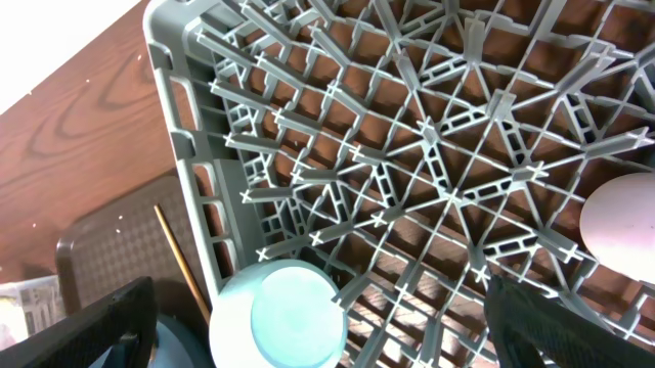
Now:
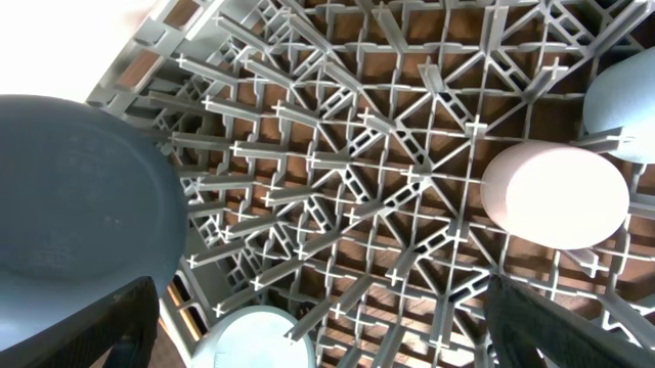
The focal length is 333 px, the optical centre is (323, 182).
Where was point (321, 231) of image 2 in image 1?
[383, 203]
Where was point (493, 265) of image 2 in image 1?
[565, 289]
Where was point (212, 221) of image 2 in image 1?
[261, 160]
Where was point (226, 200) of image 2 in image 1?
[281, 143]
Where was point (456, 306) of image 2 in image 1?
hidden
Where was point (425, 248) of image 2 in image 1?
[493, 251]
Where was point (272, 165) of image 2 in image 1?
[345, 119]
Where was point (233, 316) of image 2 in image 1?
[277, 264]
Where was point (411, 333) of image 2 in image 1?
[449, 331]
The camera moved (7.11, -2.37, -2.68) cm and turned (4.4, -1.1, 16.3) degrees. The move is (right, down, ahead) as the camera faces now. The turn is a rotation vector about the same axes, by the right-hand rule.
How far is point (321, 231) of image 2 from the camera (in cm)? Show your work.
In image 1: (383, 203)
Lens distortion: small
With the camera's turn undone = (383, 203) rotated by (-4.4, 1.1, -16.3) degrees = (397, 210)
Parallax in x = 397 − 321 = 76 px
Pixels from centre = 397 − 323 = 74 px
Depth = (focal length × move right − pixels from centre × move ahead) / parallax = (333 × 7.11 − 74 × (-2.68)) / 76 = (2367.63 − (-198.32)) / 76 = 2565.95 / 76 = 33.8 cm
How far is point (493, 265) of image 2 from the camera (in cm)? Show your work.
In image 1: (565, 289)
Lens distortion: small
With the camera's turn undone = (565, 289) rotated by (-4.4, 1.1, -16.3) degrees = (605, 243)
Parallax in x = 605 − 493 = 112 px
Pixels from centre = 605 − 323 = 282 px
Depth = (focal length × move right − pixels from centre × move ahead) / parallax = (333 × 7.11 − 282 × (-2.68)) / 112 = (2367.63 − (-755.76)) / 112 = 3123.39 / 112 = 27.9 cm
